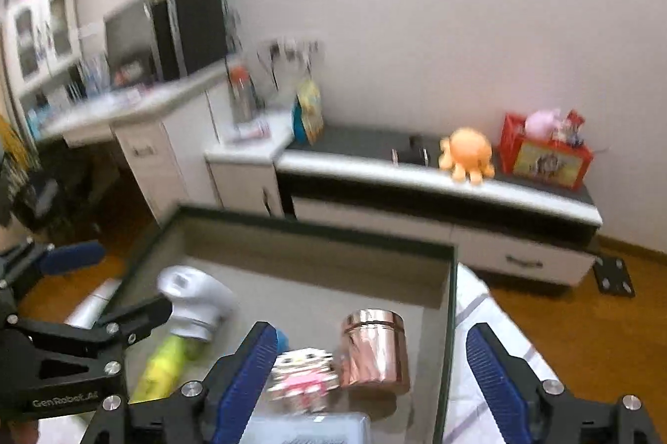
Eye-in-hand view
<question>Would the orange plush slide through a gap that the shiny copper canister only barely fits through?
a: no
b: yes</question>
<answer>a</answer>
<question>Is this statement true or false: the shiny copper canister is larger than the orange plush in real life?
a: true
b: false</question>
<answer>b</answer>
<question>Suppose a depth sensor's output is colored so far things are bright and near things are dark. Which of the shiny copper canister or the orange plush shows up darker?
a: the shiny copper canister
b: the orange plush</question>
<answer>a</answer>
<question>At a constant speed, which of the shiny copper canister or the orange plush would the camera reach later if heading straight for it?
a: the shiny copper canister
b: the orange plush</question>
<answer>b</answer>
